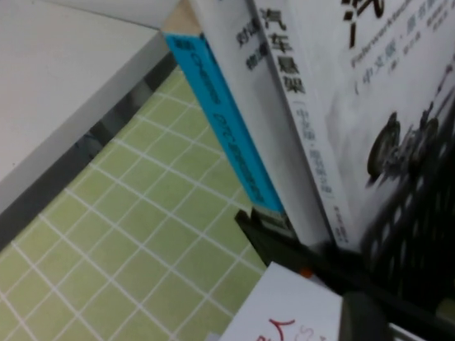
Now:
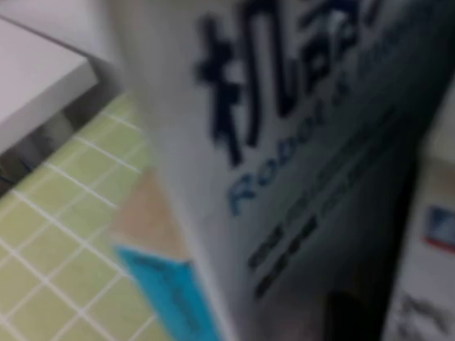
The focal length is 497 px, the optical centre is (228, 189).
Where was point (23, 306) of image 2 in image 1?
[128, 216]
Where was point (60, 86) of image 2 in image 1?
[140, 57]
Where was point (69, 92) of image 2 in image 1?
[148, 62]
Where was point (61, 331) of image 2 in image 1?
[157, 228]
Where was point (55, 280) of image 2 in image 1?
[149, 195]
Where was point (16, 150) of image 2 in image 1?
[112, 115]
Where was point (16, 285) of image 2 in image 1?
[121, 202]
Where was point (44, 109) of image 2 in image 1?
[129, 77]
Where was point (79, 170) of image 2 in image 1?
[160, 117]
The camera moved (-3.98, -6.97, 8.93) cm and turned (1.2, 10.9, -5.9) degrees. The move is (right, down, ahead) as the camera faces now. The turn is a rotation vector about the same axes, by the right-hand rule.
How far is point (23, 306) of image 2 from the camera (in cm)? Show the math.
Match in image 1: (128, 216)
Lens distortion: small
Without the rotation = (128, 216) rotated by (-1.2, -10.9, 5.9) degrees = (21, 212)
Parallax in y = 212 - 306 = -94 px
Pixels from centre = 212 - 189 = 23 px
Depth = (focal length * move down - pixels from centre * move ahead) / parallax = (497 * (-6.97) - 23 * 8.93) / (-94) = (-3464.09 - 205.39) / (-94) = -3669.48 / (-94) = 39.0 cm
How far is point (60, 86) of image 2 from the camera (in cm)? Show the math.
Match in image 1: (140, 57)
Lens distortion: small
Without the rotation = (140, 57) rotated by (-1.2, -10.9, 5.9) degrees = (53, 48)
Parallax in y = 48 - 86 = -38 px
Pixels from centre = 48 - 189 = -141 px
Depth = (focal length * move down - pixels from centre * move ahead) / parallax = (497 * (-6.97) - (-141) * 8.93) / (-38) = (-3464.09 - (-1259.13)) / (-38) = -2204.96 / (-38) = 58.0 cm
